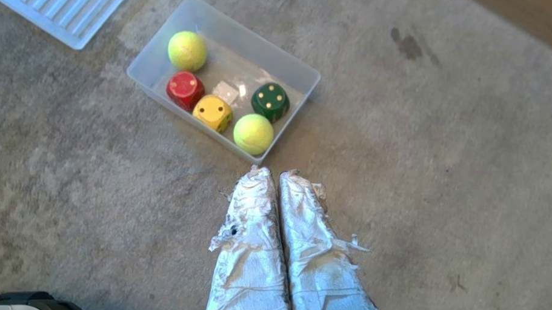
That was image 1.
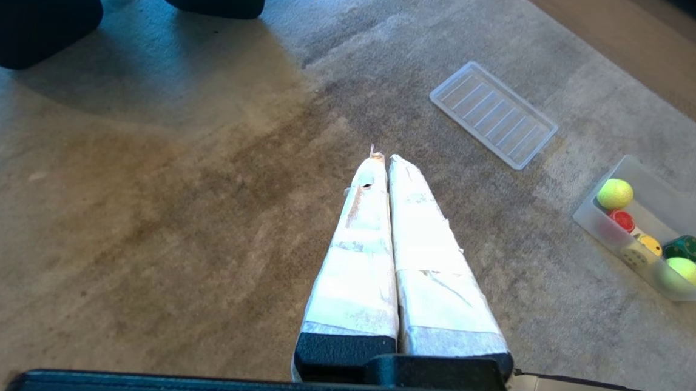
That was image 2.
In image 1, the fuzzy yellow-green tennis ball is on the left.
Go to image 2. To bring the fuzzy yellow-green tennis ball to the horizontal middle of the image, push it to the left.
